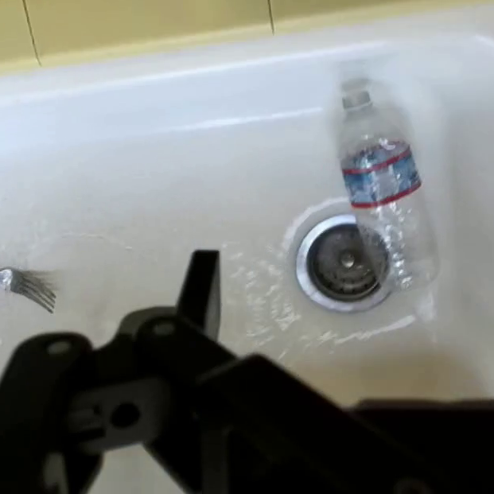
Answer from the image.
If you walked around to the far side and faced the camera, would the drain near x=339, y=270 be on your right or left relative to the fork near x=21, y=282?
left
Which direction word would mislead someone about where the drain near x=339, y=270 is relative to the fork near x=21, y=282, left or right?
left
